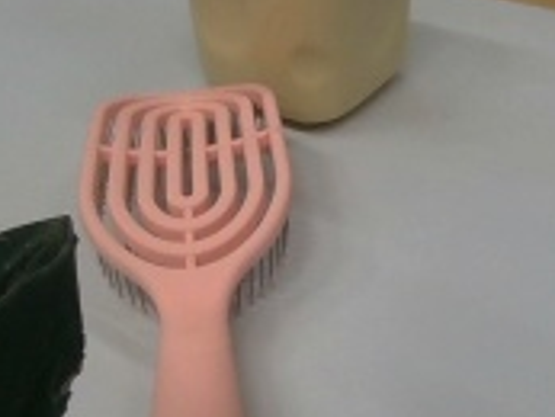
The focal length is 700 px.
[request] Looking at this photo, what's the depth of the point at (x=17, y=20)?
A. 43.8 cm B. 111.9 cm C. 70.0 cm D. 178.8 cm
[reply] A
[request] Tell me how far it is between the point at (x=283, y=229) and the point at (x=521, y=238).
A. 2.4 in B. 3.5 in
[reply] B
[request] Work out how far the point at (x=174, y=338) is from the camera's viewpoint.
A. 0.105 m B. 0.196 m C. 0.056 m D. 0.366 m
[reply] B
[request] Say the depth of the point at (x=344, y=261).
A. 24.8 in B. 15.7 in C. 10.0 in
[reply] C
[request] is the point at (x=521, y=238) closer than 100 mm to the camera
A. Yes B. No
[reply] B
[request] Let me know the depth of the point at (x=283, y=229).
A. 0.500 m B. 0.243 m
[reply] B
